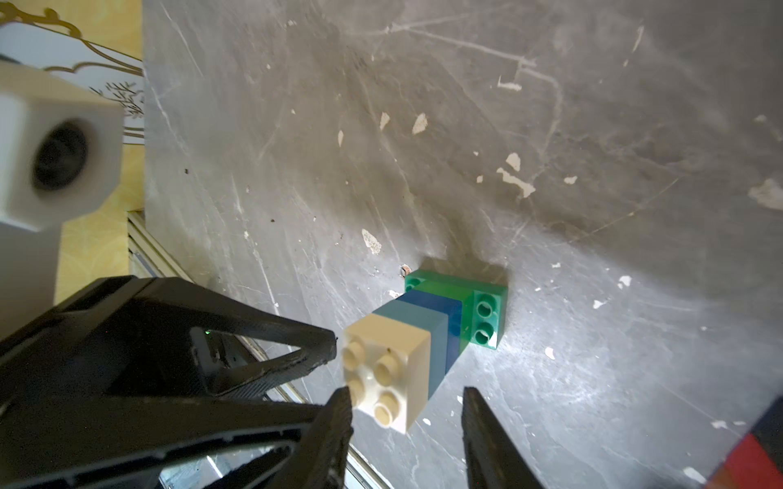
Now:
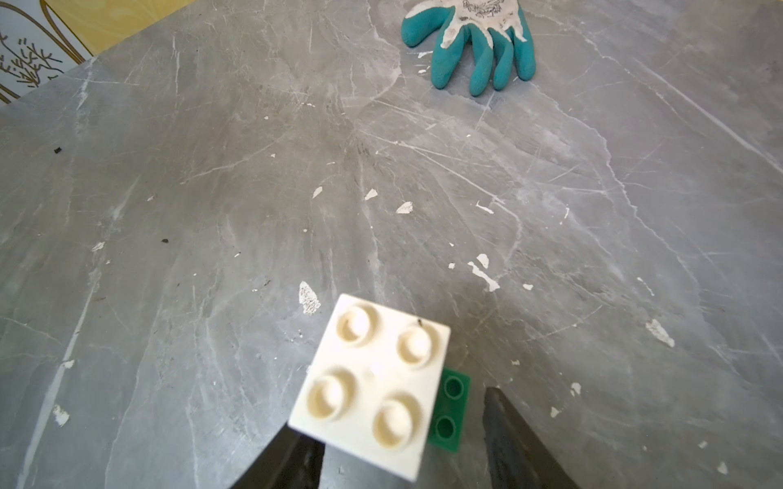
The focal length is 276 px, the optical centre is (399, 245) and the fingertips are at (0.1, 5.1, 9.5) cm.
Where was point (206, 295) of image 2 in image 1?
[313, 253]
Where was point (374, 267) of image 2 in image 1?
[409, 202]
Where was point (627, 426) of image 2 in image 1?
[686, 311]
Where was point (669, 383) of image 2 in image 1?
[765, 261]
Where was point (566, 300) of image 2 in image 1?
[622, 185]
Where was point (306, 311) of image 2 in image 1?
[374, 252]
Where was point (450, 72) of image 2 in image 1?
out of view
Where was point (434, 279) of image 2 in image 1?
[465, 199]
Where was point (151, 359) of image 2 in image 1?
[308, 297]
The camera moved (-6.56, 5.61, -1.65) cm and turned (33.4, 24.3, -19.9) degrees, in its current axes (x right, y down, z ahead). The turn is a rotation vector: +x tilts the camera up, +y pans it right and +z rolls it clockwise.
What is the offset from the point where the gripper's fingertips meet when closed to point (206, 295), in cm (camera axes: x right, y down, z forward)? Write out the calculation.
In image 1: (313, 253)
Lens distortion: small
Corrected for the turn = (313, 253) rotated by (-33.4, -24.3, 19.9) degrees = (80, 391)
Parallax in x = 80 - 206 = -126 px
Pixels from centre = 80 - 399 = -319 px
Depth = (focal length × move right - pixels from centre × move ahead) / parallax = (276 × (-6.56) - (-319) × (-1.65)) / (-126) = (-1810.56 - 526.35) / (-126) = -2336.91 / (-126) = 18.5 cm
Right of the camera ≈ -13.0 cm
Down from the camera ≈ 3.1 cm
From the fingertips = (right, down, depth) - fingertips = (-13.0, 3.1, 18.5) - (0.1, 5.1, 9.5) = (-13.1, -2.0, 9.0) cm
If I closed now, would that point be between the fingertips? no
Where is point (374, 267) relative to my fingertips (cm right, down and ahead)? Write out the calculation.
In image 1: (409, 202)
Lens distortion: small
Corrected for the turn = (409, 202) rotated by (-33.4, -24.3, 19.9) degrees = (265, 357)
Parallax in x = 265 - 374 = -109 px
Pixels from centre = 265 - 399 = -134 px
Depth = (focal length × move right - pixels from centre × move ahead) / parallax = (276 × (-6.56) - (-134) × (-1.65)) / (-109) = (-1810.56 - 221.1) / (-109) = -2031.66 / (-109) = 18.6 cm
Right of the camera = (x - centre x) × depth / focal length = (374 - 399) × 18.6 / 276 = -1.7 cm
Down from the camera = (y - centre y) × depth / focal length = (267 - 245) × 18.6 / 276 = 1.5 cm
From the fingertips = (right, down, depth) - fingertips = (-1.7, 1.5, 18.6) - (0.1, 5.1, 9.5) = (-1.8, -3.6, 9.1) cm
If I closed now, would that point be between the fingertips? no
